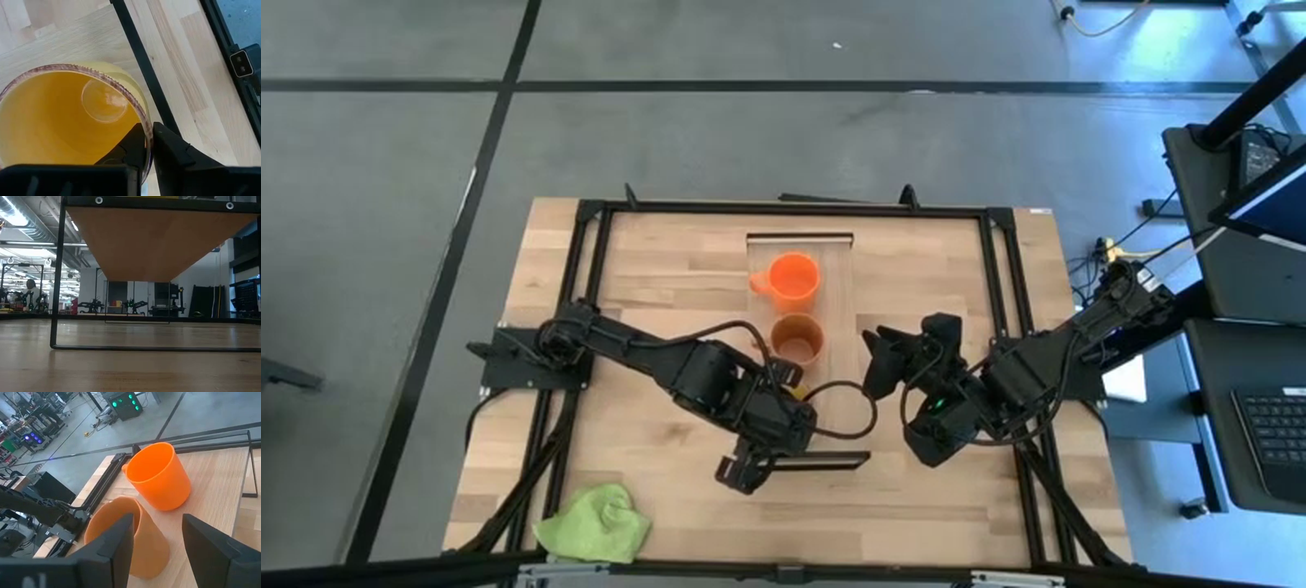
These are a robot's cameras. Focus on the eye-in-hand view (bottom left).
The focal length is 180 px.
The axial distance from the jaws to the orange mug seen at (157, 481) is 5.9 inches.
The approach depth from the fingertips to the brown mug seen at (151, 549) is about 3.3 inches.
